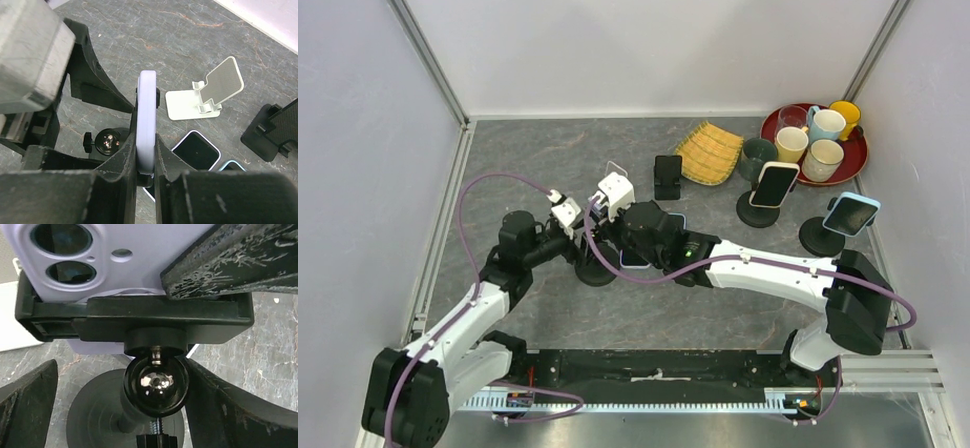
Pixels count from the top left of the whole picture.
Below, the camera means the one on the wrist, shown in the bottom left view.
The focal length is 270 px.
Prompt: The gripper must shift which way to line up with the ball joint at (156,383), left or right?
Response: right

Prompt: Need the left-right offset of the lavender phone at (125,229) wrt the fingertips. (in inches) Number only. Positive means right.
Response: 0.1

